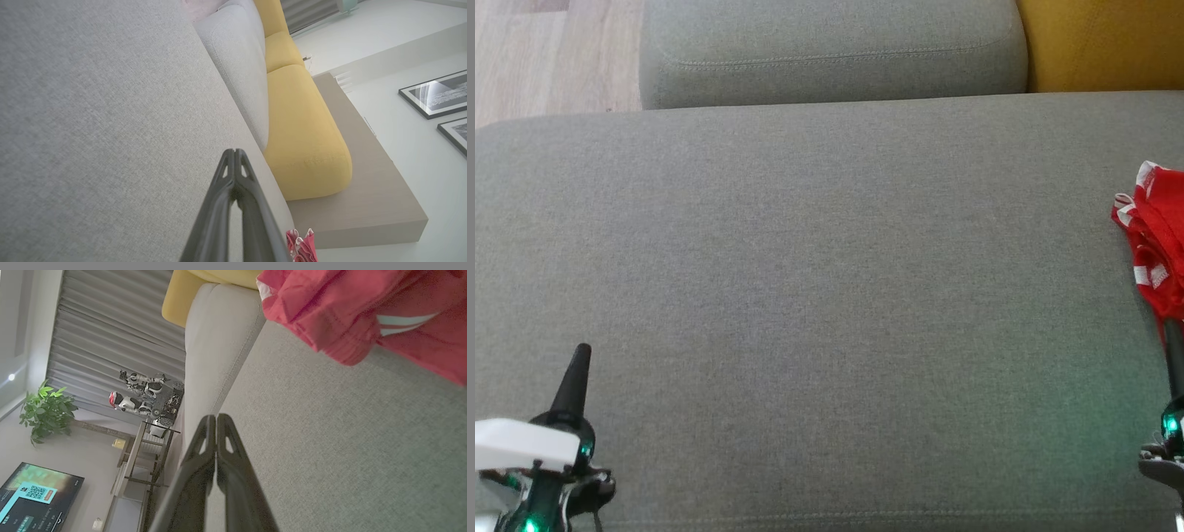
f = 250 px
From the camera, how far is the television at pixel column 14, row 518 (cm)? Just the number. 209.5
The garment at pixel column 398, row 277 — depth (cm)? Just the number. 11.2
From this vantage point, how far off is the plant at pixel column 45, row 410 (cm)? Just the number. 301.1
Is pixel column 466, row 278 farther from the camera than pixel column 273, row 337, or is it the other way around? pixel column 273, row 337
